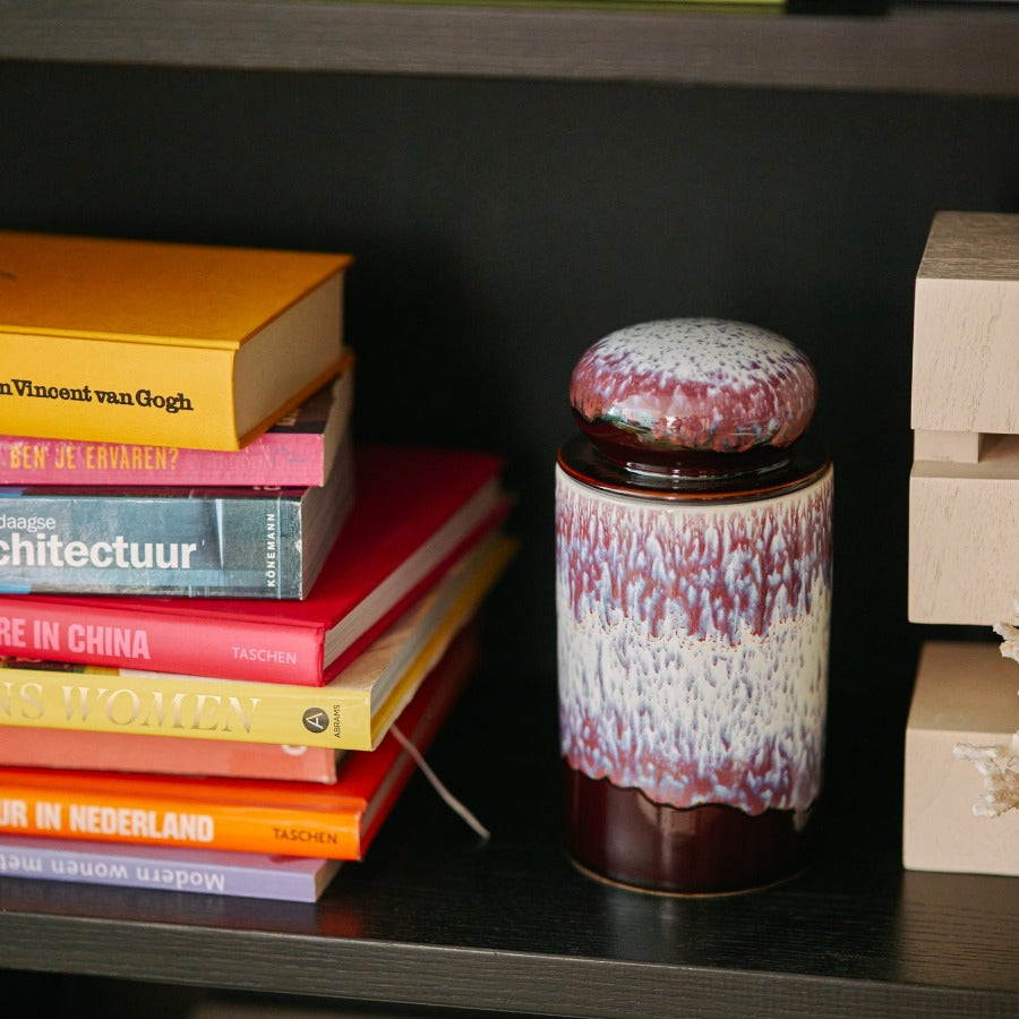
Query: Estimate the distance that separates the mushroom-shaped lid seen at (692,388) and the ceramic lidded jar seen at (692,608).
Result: Roughly 0.086 m.
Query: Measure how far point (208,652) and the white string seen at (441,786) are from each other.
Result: Roughly 0.135 m.
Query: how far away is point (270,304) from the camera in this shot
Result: Roughly 0.944 m.
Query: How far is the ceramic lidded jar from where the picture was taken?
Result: Roughly 0.894 m.
